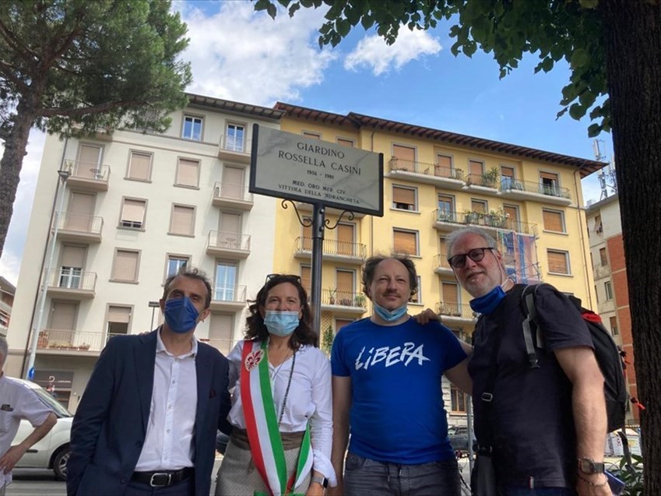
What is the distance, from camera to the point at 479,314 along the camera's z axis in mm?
2743

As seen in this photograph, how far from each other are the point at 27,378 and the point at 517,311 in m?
23.8

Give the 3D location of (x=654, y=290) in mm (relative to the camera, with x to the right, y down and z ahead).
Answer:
(1410, 183, 2177)

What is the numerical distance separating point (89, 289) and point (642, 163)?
82.9ft

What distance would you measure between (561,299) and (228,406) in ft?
5.84

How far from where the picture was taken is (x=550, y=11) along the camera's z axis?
11.6 feet

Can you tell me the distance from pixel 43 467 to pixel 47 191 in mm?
19722

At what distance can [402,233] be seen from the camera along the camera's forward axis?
28.9m

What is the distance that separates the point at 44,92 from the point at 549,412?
1207cm

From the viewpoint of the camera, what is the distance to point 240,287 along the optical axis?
2579cm

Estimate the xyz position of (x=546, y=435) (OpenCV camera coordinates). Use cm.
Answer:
(90, 78, 208)

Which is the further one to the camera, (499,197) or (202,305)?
(499,197)

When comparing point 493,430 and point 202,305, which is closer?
point 493,430

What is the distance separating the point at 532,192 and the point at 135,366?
107 feet

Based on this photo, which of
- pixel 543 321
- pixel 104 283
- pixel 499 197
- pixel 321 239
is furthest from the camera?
pixel 499 197

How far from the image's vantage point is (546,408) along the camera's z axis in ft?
6.97

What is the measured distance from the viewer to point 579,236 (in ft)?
106

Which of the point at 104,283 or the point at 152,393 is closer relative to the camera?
the point at 152,393

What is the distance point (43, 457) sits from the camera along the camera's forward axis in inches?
347

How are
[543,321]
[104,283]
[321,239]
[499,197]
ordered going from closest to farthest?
[543,321] → [321,239] → [104,283] → [499,197]

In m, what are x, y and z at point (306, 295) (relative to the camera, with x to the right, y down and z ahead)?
(-0.14, 0.28, 2.90)

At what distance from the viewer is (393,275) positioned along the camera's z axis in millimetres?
2910

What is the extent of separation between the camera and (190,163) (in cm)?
2726
